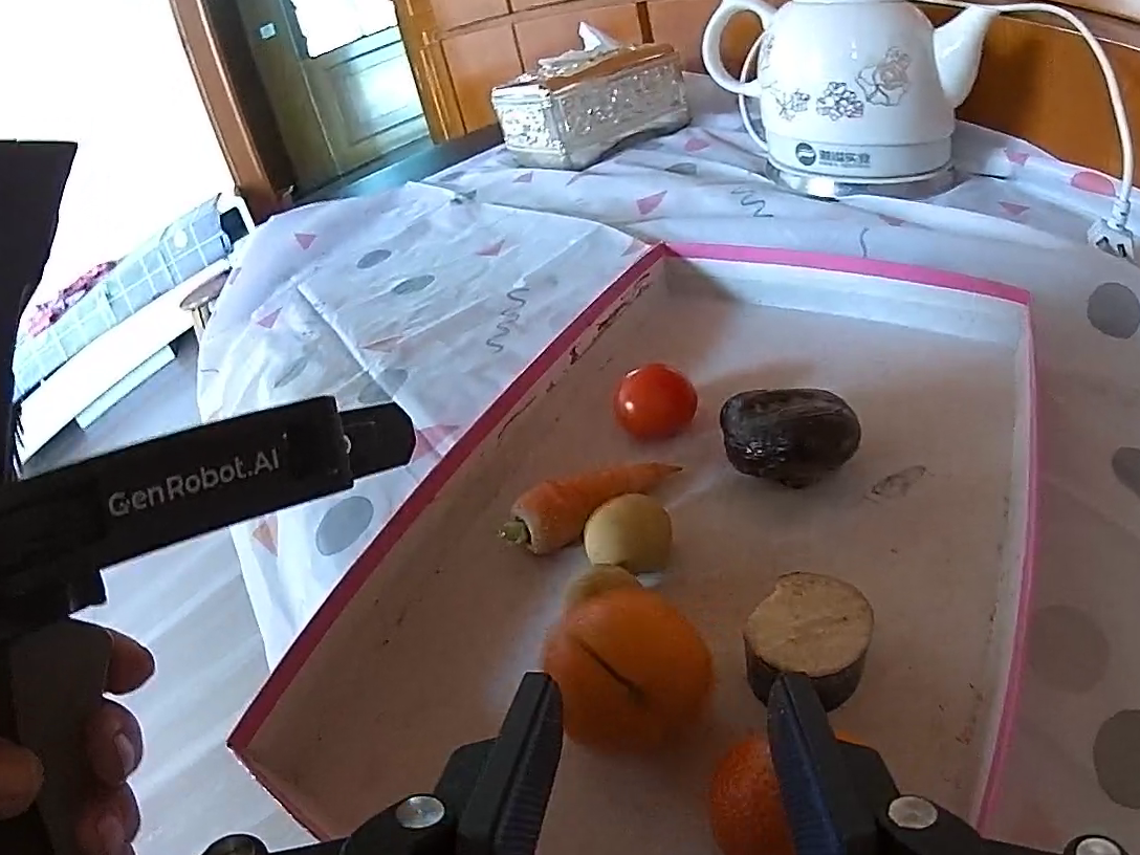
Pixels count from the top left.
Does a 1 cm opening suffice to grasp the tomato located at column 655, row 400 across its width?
no
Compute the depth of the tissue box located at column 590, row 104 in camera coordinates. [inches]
20.2 in
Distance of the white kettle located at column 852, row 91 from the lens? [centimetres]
34.6 cm
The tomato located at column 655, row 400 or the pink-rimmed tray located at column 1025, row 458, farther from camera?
the tomato
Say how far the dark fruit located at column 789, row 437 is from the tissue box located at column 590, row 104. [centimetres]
49.0 cm
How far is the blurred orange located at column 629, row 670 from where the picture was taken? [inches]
5.8 in
